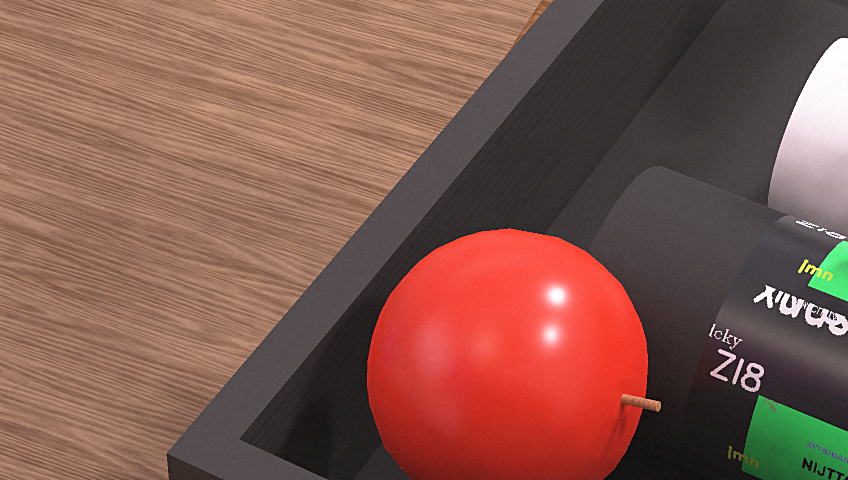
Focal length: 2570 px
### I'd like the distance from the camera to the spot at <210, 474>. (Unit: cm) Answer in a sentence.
Looking through the camera, the spot at <210, 474> is about 63.9 cm away.

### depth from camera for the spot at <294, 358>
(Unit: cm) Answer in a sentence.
By my estimate, the spot at <294, 358> is 66.6 cm from the camera.

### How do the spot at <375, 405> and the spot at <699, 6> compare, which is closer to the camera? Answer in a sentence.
When the spot at <375, 405> and the spot at <699, 6> are compared by distance to the camera, the closer is the spot at <375, 405>.

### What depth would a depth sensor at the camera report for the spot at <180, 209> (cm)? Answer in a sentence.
The scene depth at the spot at <180, 209> is 184.9 cm.

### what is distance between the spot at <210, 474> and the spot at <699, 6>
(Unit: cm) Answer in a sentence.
From the spot at <210, 474> to the spot at <699, 6> it is 29.8 cm.

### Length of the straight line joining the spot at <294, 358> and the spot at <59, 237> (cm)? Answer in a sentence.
The distance of the spot at <294, 358> from the spot at <59, 237> is about 118.2 cm.

